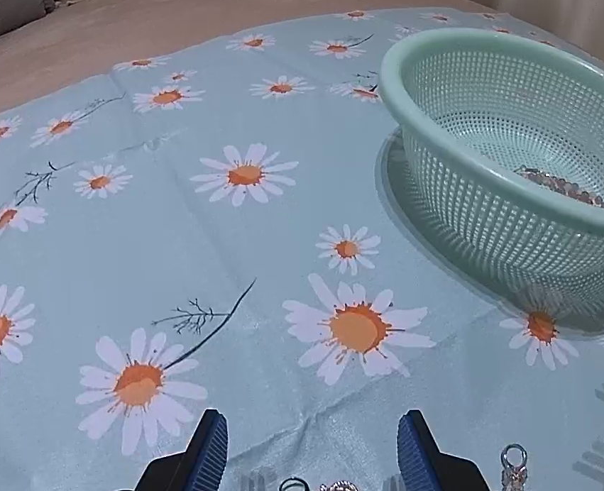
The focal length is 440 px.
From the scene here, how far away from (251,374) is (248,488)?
50 mm

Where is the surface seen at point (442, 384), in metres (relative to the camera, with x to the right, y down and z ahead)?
(0.062, 0.060, 0.179)

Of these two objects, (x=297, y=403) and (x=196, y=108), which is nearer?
(x=297, y=403)

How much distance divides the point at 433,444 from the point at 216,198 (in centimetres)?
20.6

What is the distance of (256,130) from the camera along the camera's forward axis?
32.3cm

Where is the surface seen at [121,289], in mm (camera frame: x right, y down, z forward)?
(-94, 20, 214)

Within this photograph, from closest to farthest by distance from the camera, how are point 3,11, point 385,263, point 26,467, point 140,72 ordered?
point 26,467, point 385,263, point 140,72, point 3,11

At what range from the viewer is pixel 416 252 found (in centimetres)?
23.3

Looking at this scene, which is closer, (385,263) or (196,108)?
(385,263)

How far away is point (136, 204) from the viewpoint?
0.859ft

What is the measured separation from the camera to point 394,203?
10.28 inches

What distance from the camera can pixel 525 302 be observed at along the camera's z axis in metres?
0.212

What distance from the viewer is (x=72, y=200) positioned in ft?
0.876

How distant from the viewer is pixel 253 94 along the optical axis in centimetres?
37.0

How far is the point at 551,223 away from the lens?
0.573 feet

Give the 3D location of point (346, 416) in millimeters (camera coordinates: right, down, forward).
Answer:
(18, 69, 169)

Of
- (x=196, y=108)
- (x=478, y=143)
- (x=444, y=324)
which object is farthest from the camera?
(x=196, y=108)

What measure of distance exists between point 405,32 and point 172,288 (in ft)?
1.515

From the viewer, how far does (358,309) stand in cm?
20.8

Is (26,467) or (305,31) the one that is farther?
(305,31)

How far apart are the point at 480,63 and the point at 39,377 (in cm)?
34.8

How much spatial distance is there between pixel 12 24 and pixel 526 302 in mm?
1266

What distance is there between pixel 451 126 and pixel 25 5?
1150 mm
